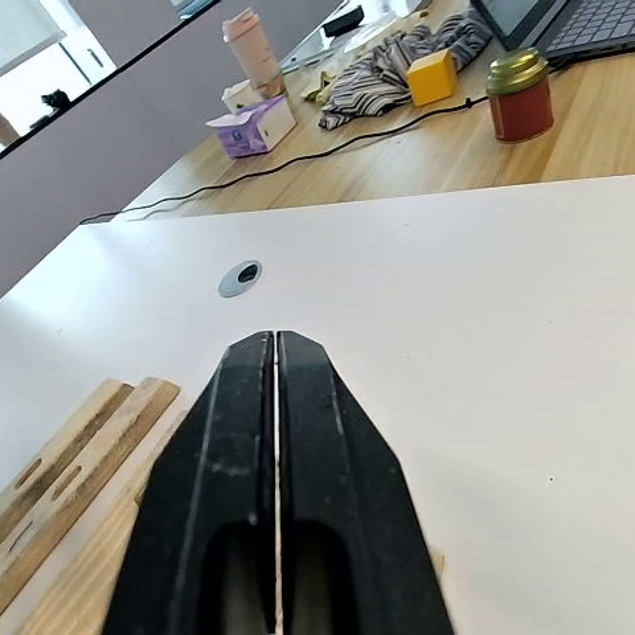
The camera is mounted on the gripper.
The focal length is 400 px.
hey which is further back, the pink tumbler or the small jar
A. the small jar
B. the pink tumbler
Answer: B
What distance separates the pink tumbler at (244, 36) from the tissue box at (248, 132)?
A. 31.4 cm
B. 15.6 cm
C. 10.9 cm
D. 22.1 cm
Answer: A
Camera distance of the tissue box at (248, 132)?
A. 40.9 cm
B. 74.8 cm
Answer: B
